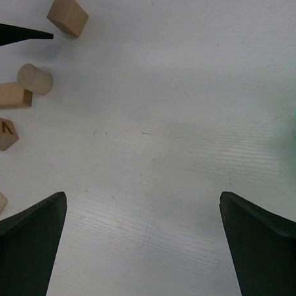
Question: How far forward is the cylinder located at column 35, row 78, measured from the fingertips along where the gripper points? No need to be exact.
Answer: 19 cm

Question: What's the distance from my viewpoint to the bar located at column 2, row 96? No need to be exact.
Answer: 33 cm

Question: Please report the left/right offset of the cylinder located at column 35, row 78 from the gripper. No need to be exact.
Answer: 13 cm to the left

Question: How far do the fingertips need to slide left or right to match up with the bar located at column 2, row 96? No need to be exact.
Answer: 19 cm to the left

